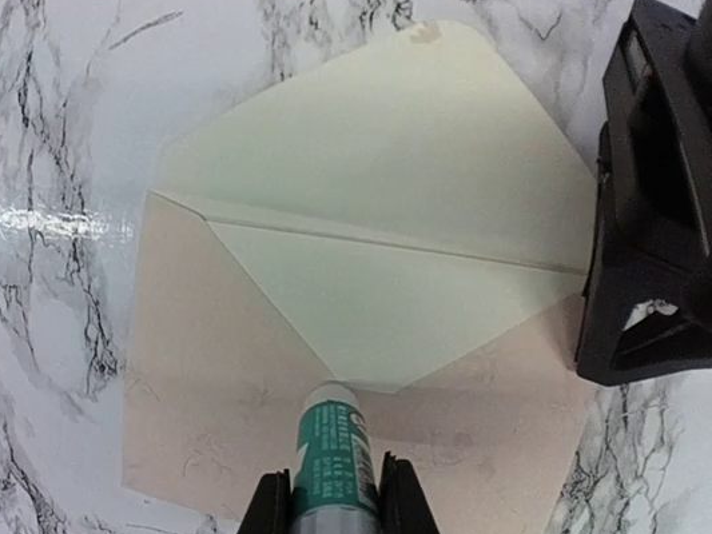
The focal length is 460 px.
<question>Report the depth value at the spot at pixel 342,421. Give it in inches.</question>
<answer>4.3 inches</answer>
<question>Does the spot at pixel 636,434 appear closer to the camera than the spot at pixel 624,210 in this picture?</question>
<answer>no</answer>
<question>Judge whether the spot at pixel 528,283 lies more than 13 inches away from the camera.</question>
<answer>no</answer>
